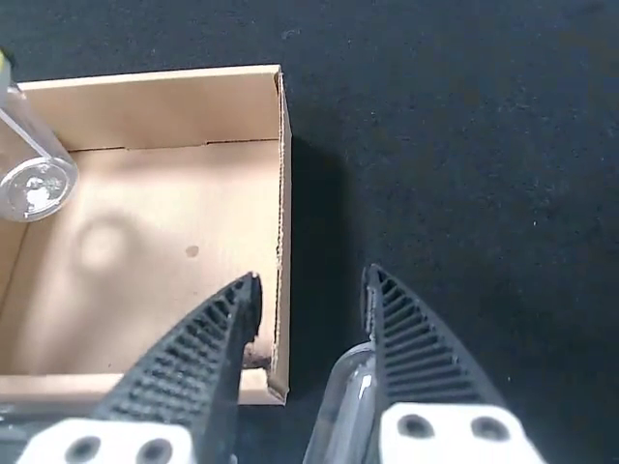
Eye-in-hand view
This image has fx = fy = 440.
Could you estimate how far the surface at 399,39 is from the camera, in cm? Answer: Somewhere near 28.0 centimetres.
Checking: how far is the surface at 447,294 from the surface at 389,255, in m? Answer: Estimated: 0.032 metres.
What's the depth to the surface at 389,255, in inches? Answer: Its depth is about 8.4 inches.
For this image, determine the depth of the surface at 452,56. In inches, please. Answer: Its depth is about 10.5 inches.
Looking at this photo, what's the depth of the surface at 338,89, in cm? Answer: Close to 26.7 centimetres.
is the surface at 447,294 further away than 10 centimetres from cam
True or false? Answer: true
